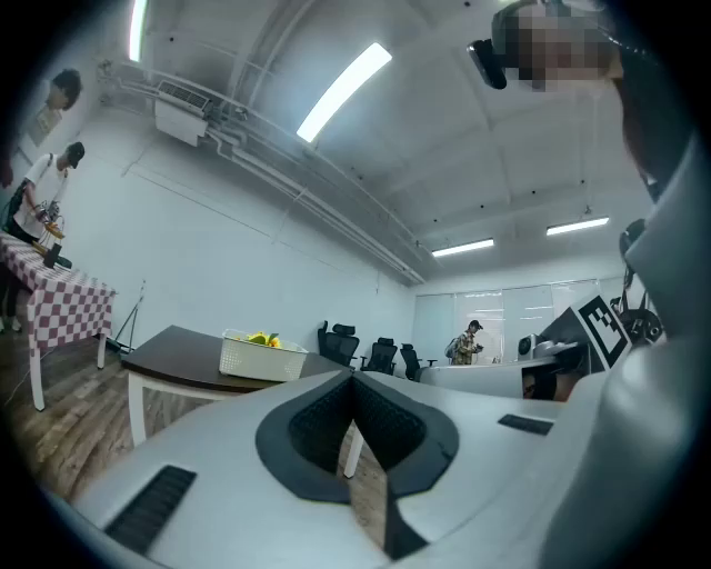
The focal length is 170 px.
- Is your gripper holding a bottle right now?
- No, it isn't.
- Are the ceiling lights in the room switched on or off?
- Switched on
- Give me the depth of the basket at (262, 357). [centimetres] No need to be exact. Write numbers in words.
- Fifty-four centimetres
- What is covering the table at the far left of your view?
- It is a checkered tablecloth.
- how far between the basket at (262, 357) and pixel (367, 238)
[centimetres] No need to be exact. Write numbers in words.
- Two hundred fifty-two centimetres
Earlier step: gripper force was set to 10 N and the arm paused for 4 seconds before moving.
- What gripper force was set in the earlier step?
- 10 N
